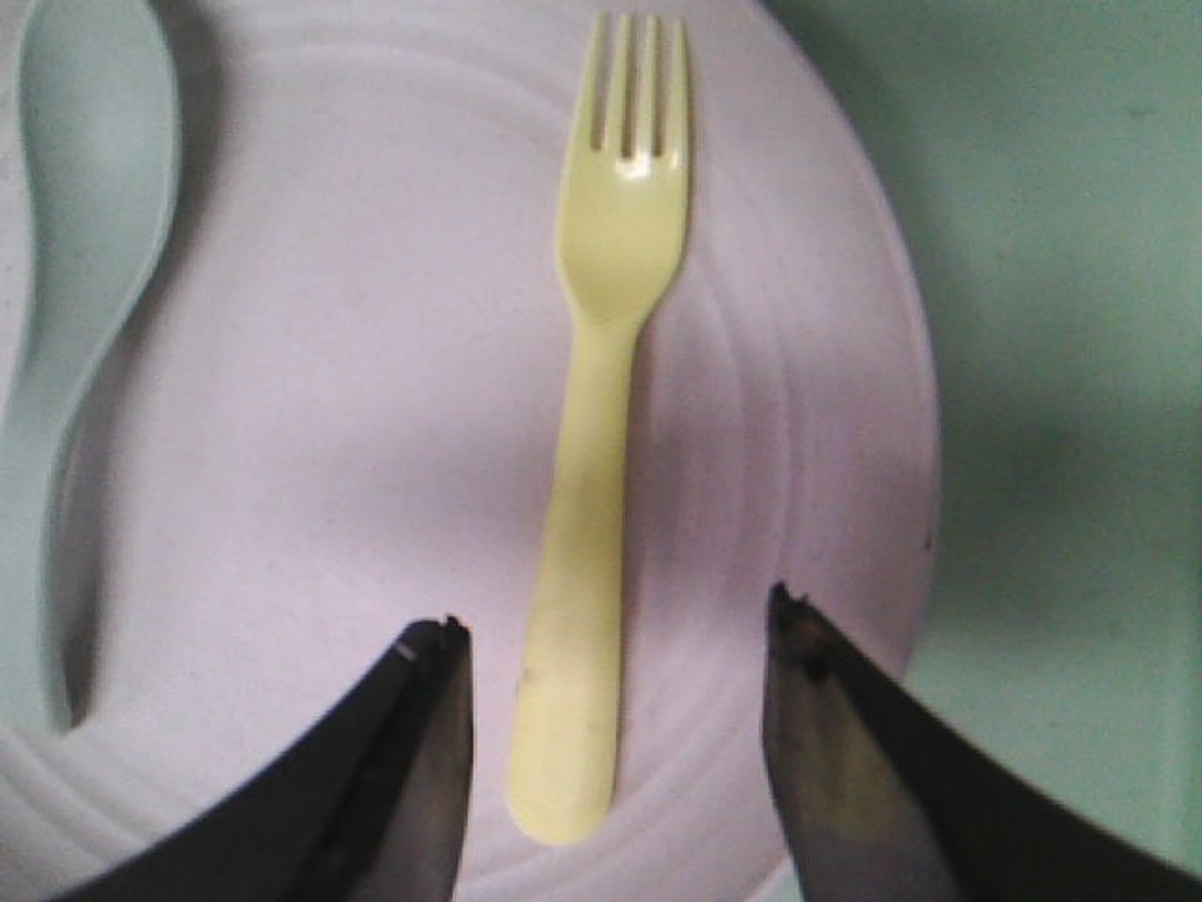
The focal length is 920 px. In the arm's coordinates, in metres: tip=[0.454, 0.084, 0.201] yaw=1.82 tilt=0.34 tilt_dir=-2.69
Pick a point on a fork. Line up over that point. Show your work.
Fork: at (624, 192)
Where the gripper would land: (641, 573)
Offset right in the image: about -0.001 m
Offset up in the image: about 0.076 m
Image right, in the arm's axes = (cos(yaw), sin(yaw)) = (cos(1.82), sin(1.82)) = (-0.247, 0.969)
Image up, in the arm's axes = (-sin(yaw), cos(yaw)) = (-0.969, -0.247)
Move = offset right * image right + offset up * image up = -0.001 * (-0.247, 0.969) + 0.076 * (-0.969, -0.247) = (-0.073, -0.020) m
New position = tip + move = (0.454, 0.084) + (-0.073, -0.020) = (0.381, 0.064) m
Length of the move = sqrt((-0.073)^2 + (-0.020)^2) = 0.076 m
Lined up already (within 0.02 m)? 0.076 >= 0.02, so no
